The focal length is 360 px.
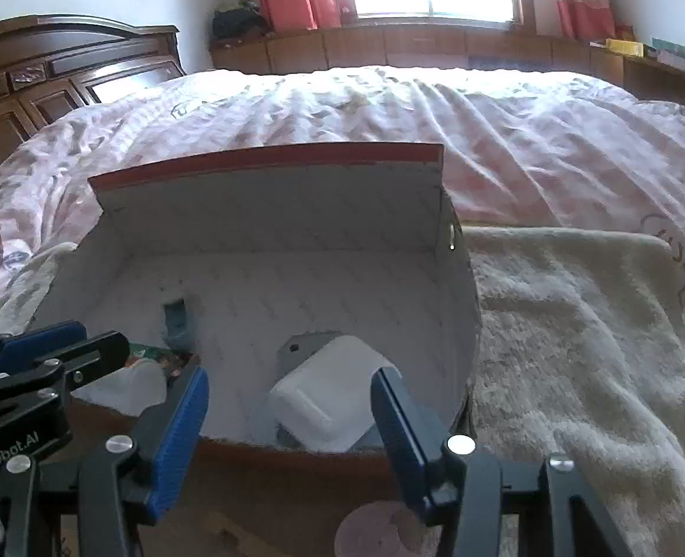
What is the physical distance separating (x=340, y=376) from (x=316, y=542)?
0.083m

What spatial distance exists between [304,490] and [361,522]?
0.033 meters

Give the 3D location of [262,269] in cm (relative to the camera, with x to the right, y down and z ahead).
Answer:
(-6.0, -0.6, 26.4)

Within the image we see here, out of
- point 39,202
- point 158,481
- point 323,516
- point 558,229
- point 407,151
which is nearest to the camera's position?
point 158,481

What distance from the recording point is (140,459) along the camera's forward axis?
65 mm

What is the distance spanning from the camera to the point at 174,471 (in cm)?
7.1

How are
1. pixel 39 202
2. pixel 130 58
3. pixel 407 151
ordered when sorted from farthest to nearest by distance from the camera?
1. pixel 130 58
2. pixel 39 202
3. pixel 407 151

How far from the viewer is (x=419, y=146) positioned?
199 mm

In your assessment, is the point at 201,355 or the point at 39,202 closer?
the point at 201,355

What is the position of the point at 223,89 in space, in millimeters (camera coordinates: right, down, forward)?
(-357, -602, 981)

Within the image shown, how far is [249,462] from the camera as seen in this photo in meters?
0.151

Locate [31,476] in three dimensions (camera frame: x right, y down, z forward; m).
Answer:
(-0.065, 0.044, 0.047)

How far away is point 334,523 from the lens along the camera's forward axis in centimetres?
14.2

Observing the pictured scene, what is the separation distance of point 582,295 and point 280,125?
0.399 metres

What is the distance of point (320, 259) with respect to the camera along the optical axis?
26.7cm

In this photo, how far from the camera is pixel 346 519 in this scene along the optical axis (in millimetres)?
139

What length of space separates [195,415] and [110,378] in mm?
103

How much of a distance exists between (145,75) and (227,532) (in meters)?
1.797

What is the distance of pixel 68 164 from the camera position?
520 mm

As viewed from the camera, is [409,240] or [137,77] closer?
[409,240]

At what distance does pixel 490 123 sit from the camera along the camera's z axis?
398 millimetres

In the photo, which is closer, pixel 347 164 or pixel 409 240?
pixel 347 164

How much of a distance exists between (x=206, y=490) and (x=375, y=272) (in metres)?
0.176
